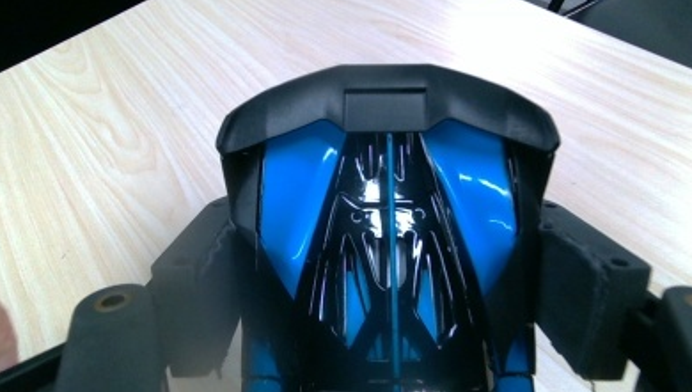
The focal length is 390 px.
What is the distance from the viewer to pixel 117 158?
30.0cm

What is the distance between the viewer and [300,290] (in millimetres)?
79

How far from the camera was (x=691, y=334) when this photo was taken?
54mm

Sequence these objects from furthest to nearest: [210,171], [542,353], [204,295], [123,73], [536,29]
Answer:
[123,73] → [536,29] → [210,171] → [542,353] → [204,295]

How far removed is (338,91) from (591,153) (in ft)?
0.789

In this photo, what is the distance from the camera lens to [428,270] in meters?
0.078

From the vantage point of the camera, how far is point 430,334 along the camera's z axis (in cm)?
7.7

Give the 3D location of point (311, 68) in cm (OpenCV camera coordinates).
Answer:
(-3.0, -11.0, 33.2)

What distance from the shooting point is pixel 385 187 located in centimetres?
7.9

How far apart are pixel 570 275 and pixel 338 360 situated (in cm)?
4.8

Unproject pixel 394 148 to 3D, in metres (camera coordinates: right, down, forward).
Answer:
(0.010, -0.010, 0.079)

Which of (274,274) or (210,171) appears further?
(210,171)

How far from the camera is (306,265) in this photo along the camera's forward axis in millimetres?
79

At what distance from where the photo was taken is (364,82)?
3.05 inches

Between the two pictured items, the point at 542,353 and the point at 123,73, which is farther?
the point at 123,73

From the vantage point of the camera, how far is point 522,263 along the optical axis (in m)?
0.078

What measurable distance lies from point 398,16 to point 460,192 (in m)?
0.326

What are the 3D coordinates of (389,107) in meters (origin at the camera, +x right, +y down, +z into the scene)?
(0.009, -0.018, 0.078)

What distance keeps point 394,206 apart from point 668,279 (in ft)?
0.693

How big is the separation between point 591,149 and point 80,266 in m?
0.347

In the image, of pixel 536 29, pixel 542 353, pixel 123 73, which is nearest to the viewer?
pixel 542 353

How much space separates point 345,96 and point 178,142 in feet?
0.858

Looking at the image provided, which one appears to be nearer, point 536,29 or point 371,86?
point 371,86
